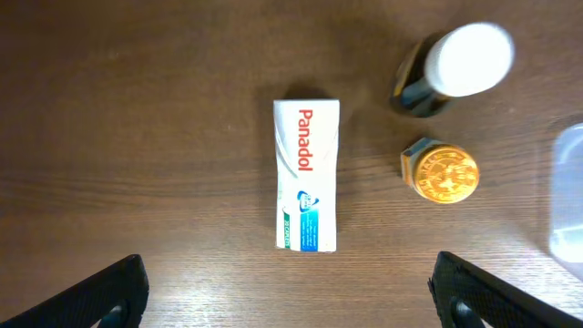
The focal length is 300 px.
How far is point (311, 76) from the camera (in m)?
0.246
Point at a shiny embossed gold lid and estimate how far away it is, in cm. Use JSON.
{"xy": [446, 172], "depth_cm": 19.1}
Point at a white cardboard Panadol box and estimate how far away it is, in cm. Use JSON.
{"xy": [306, 118], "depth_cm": 22.8}
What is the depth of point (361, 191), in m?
0.255
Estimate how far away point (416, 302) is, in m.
0.263
